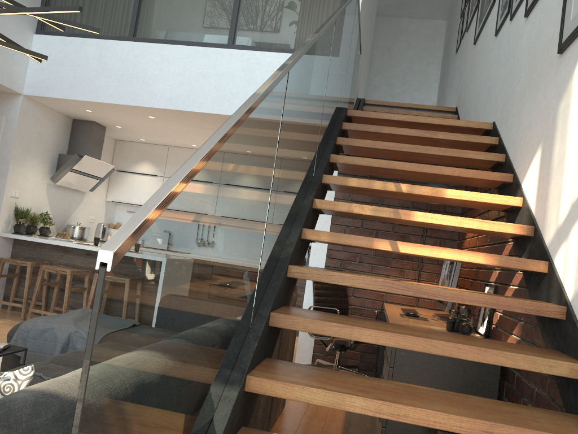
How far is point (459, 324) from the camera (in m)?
3.03
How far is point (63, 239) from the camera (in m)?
5.75
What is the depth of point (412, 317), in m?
3.70
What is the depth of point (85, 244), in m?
5.52
